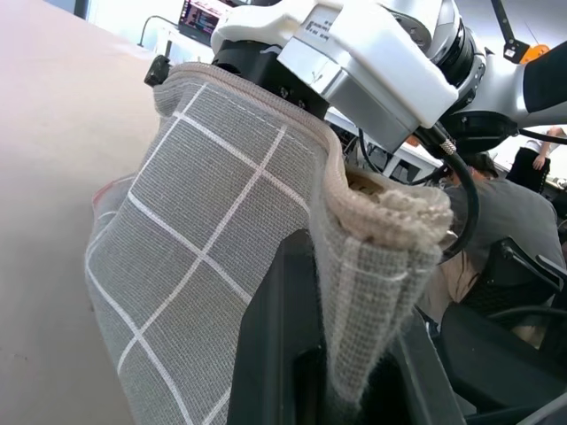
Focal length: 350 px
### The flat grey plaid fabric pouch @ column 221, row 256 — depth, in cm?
11.1 centimetres.

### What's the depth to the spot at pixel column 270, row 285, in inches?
2.6 inches.

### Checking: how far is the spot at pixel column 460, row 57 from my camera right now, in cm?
25.1 centimetres.

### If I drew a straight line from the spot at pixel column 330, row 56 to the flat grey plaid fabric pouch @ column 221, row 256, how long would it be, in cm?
7.2 centimetres.

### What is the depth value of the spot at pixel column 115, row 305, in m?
0.124 metres.

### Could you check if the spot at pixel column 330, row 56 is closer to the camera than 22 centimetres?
Yes.

